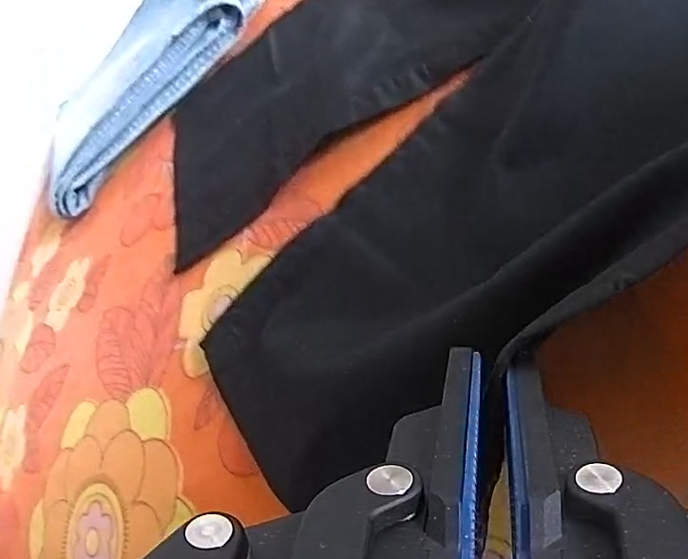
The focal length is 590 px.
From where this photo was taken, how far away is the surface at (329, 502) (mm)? 79 millimetres
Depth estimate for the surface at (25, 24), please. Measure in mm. 567 millimetres
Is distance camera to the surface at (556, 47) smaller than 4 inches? no
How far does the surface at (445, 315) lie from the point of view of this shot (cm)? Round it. 17 centimetres
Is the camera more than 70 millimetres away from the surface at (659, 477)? yes
